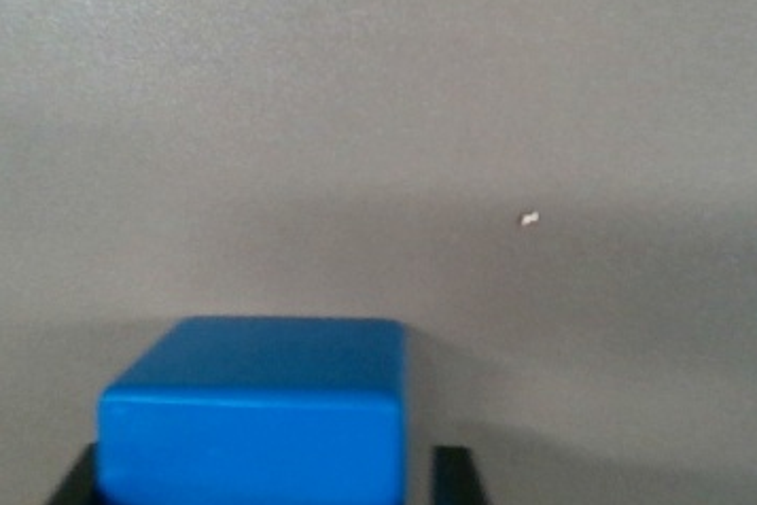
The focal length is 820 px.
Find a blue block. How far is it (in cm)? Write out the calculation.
Position in the image: (255, 493)
Endpoints: (103, 496), (404, 500)
Size in pixels = √((404 - 103)² + (500 - 496)²) = 301 px
Physical size ≈ 4.7 cm
Distance = focal length × physical size / size in pixels = 820 × 4.7 / 301 = 12.8 cm
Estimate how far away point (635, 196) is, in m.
0.17
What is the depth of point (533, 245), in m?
0.17
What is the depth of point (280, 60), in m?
0.17
